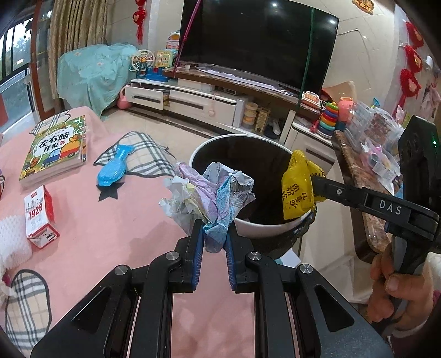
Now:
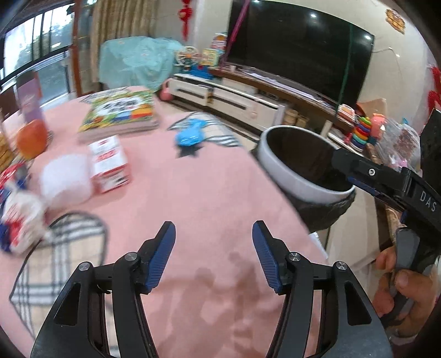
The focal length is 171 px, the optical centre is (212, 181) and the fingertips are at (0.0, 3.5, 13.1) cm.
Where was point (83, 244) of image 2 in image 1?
[36, 299]
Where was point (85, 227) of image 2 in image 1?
[33, 283]
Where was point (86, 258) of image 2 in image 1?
[40, 311]
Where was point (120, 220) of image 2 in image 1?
[55, 277]
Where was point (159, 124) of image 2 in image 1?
[87, 159]
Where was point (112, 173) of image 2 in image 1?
[40, 232]
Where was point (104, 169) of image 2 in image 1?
[34, 228]
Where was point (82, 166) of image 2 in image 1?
[18, 228]
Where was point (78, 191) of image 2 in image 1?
[22, 250]
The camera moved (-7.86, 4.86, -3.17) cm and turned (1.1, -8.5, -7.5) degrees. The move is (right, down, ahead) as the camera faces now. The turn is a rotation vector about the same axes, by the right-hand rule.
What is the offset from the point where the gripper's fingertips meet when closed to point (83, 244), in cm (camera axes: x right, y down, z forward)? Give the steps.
Match in image 1: (36, 299)
Lens distortion: too large to triangulate
Depth ≈ 13.5 cm
Right of the camera ≈ -13.7 cm
Down from the camera ≈ 6.7 cm
From the fingertips = (right, down, depth) - fingertips = (-13.7, 6.7, 13.5) - (0.0, 3.5, 13.1) = (-13.7, 3.2, 0.4) cm
Is that point where the fingertips would close? no
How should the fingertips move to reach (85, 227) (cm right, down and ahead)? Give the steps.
Match in image 1: (33, 283)
Lens distortion: too large to triangulate
Depth ≈ 14.9 cm
Right of the camera ≈ -14.4 cm
Down from the camera ≈ 5.2 cm
From the fingertips = (right, down, depth) - fingertips = (-14.4, 5.2, 14.9) - (0.0, 3.5, 13.1) = (-14.4, 1.7, 1.8) cm
Is that point where the fingertips would close? no
